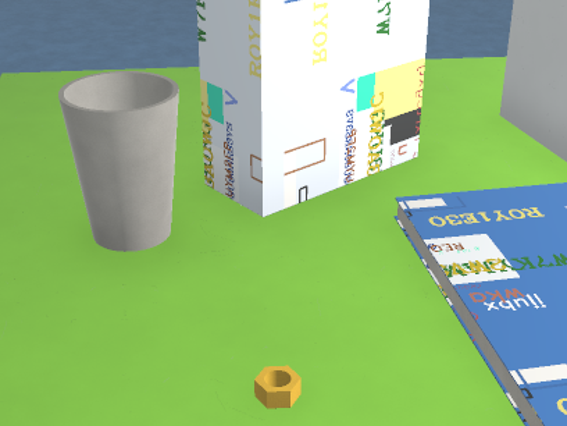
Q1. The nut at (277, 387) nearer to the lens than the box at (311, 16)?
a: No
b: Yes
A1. b

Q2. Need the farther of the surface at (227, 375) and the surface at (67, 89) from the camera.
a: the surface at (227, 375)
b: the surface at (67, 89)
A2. b

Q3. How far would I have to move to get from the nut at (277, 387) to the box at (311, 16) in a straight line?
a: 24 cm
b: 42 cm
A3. a

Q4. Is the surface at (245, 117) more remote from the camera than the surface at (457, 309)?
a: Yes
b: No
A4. a

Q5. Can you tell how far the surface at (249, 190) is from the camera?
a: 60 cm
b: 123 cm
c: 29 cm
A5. a

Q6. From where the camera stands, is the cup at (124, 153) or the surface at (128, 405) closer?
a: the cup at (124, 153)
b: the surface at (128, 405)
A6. b

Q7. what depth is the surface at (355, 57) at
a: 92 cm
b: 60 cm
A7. b

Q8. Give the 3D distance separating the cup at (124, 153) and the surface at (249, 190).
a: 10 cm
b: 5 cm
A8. a

